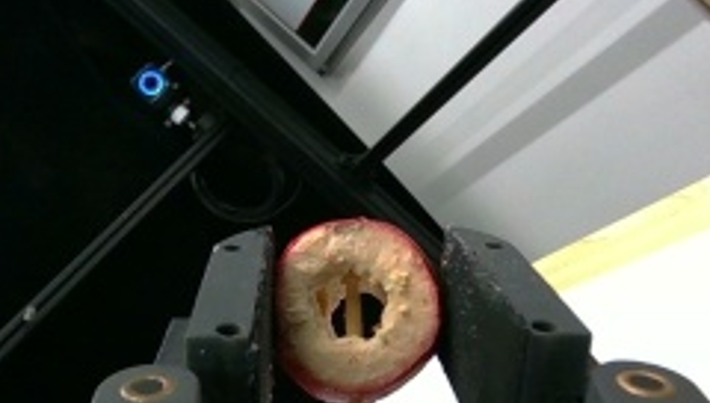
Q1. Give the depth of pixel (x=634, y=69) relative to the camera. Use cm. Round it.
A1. Estimated at 140 centimetres.

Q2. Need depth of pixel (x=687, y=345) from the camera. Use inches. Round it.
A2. I'd estimate 13 inches.

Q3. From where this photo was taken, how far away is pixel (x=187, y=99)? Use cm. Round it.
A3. It's 150 centimetres away.

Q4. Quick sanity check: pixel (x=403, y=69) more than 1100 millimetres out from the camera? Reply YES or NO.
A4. YES

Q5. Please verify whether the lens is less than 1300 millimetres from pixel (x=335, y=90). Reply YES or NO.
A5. NO

